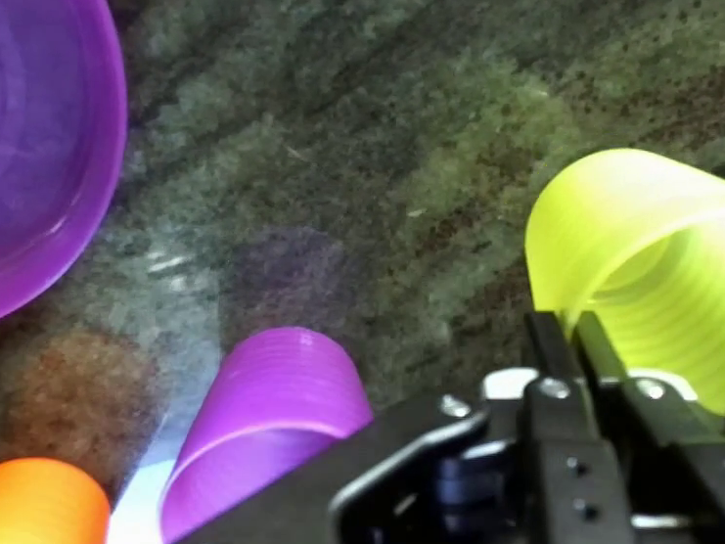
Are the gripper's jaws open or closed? Closed on a cup's rim
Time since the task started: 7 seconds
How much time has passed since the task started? 7 seconds have passed since the task started.
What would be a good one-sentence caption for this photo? A robot gripper holds the rim of a yellow-green cup on a dark stone surface, with purple and orange items nearby.
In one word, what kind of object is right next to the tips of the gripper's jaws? Cup
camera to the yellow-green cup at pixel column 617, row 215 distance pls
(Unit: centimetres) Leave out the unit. 16.8
